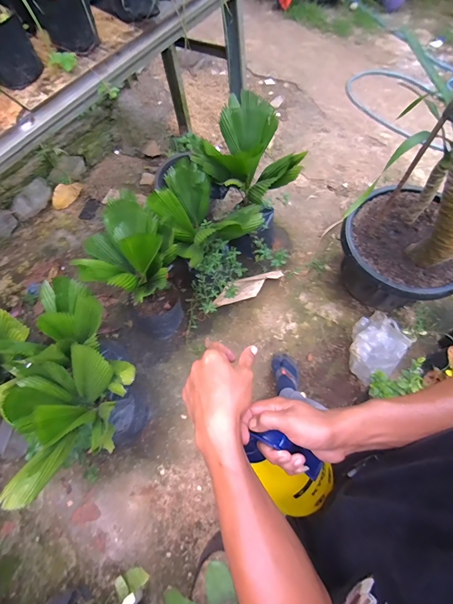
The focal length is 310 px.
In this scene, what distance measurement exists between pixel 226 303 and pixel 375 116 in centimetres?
176.9

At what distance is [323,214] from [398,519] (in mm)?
1643

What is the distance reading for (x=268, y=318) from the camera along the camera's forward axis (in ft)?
4.780

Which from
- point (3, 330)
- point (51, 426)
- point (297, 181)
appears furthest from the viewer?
point (297, 181)

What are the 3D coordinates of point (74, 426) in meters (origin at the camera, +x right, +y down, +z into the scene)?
(-0.455, 0.372, 0.912)

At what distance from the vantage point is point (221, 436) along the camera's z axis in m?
0.316

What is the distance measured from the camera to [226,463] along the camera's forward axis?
30.7 centimetres

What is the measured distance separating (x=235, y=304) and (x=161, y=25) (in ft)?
3.428

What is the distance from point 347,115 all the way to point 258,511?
235.3 cm

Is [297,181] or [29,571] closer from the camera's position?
[29,571]

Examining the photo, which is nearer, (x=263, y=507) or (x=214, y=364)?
(x=263, y=507)

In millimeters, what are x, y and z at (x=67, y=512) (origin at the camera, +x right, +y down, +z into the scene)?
(-600, 795, 1143)

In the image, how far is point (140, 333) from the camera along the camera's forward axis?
1.466m

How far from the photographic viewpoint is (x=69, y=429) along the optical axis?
2.945 ft

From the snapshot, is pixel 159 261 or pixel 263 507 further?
pixel 159 261

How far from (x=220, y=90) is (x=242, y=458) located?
2448 millimetres

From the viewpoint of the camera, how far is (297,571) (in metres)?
0.281

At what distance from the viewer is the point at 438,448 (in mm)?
264

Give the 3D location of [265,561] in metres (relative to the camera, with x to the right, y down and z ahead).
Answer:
(0.035, 0.237, 0.279)

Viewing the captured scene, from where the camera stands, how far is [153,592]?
102.6cm

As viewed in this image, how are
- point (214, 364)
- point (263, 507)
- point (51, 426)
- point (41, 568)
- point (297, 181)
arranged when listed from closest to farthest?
1. point (263, 507)
2. point (214, 364)
3. point (51, 426)
4. point (41, 568)
5. point (297, 181)

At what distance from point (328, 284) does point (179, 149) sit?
44.71 inches

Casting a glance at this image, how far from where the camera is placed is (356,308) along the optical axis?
1.444 meters
